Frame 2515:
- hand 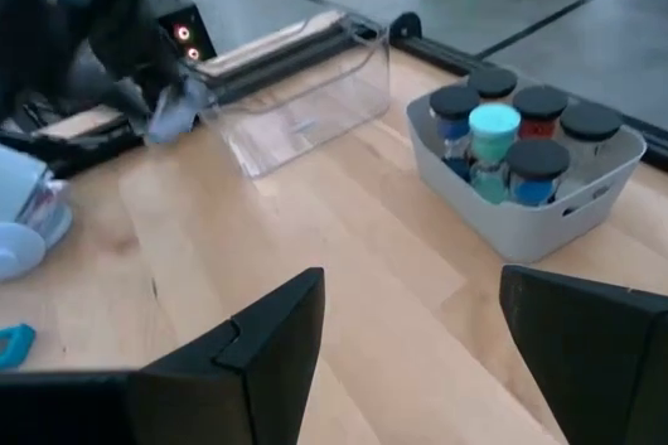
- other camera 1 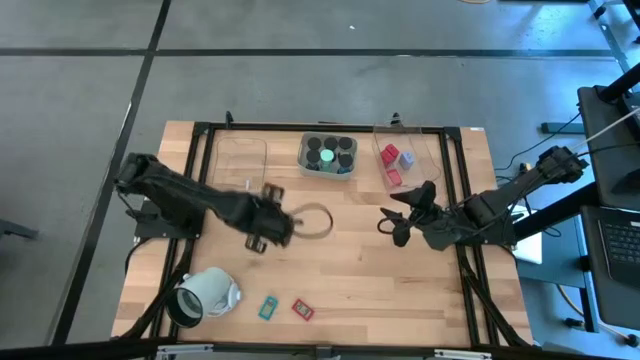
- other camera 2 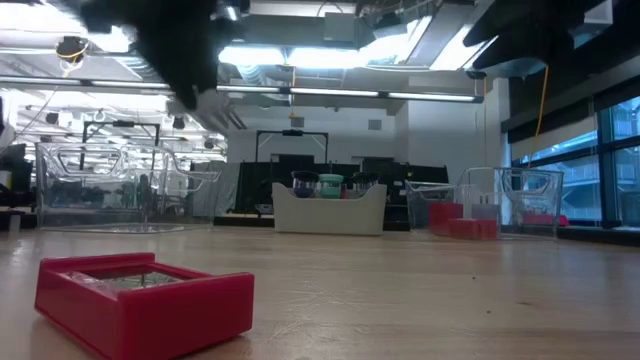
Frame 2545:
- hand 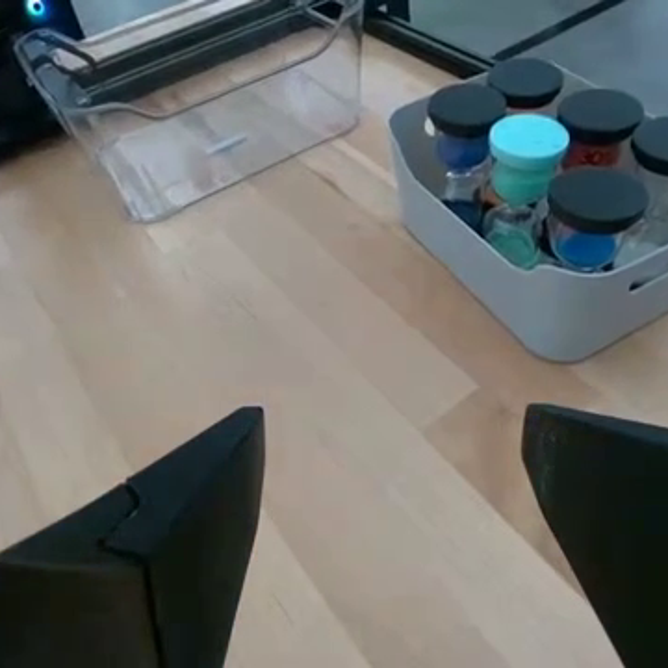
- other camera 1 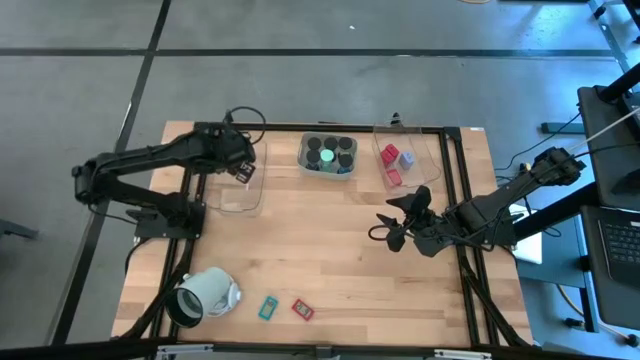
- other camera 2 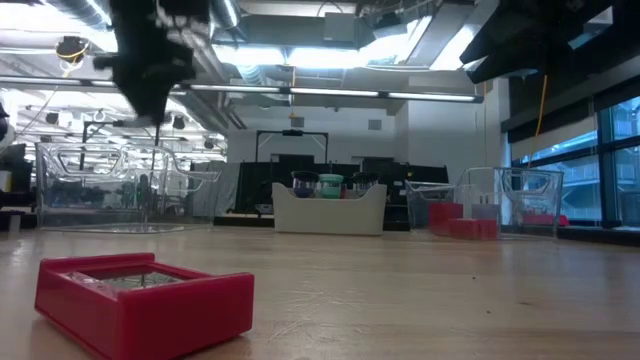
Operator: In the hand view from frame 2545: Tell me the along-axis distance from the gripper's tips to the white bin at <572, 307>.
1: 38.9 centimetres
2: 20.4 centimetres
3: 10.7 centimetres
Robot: 2
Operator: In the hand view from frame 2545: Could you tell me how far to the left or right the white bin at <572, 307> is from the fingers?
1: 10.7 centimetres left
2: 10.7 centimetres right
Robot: 2
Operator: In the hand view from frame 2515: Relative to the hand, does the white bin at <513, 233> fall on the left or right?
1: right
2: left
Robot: 1
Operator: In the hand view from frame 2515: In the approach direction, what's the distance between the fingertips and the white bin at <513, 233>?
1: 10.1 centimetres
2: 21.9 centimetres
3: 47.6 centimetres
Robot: 2
